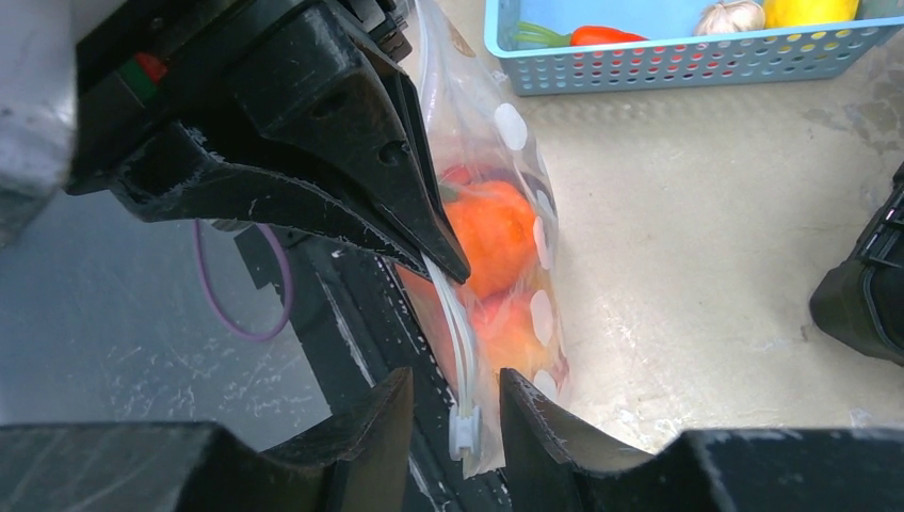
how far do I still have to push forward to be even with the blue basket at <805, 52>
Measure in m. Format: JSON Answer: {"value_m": 0.269}
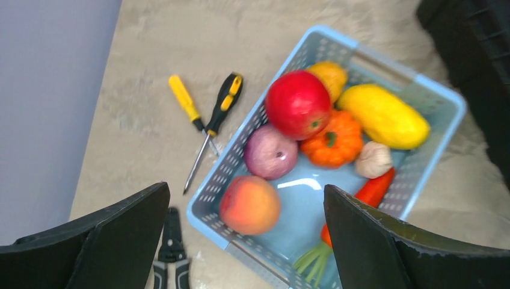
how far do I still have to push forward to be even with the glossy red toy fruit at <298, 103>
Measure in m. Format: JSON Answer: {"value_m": 0.140}
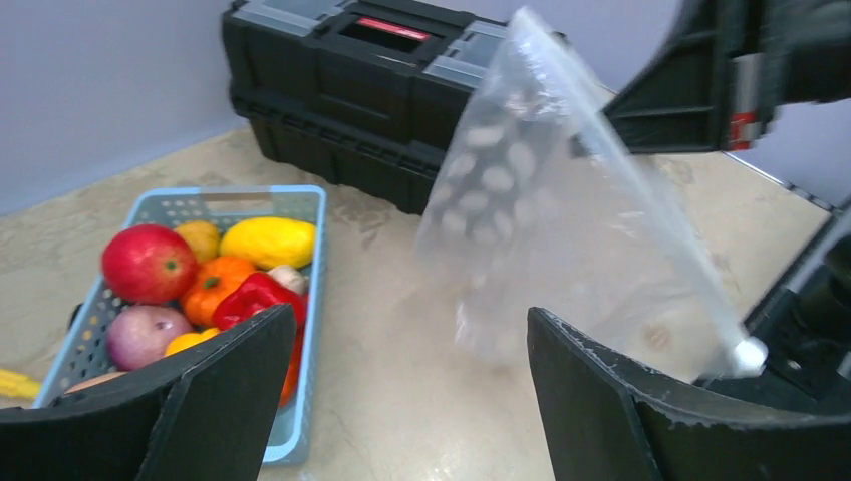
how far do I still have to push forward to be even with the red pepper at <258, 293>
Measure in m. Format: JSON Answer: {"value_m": 0.141}
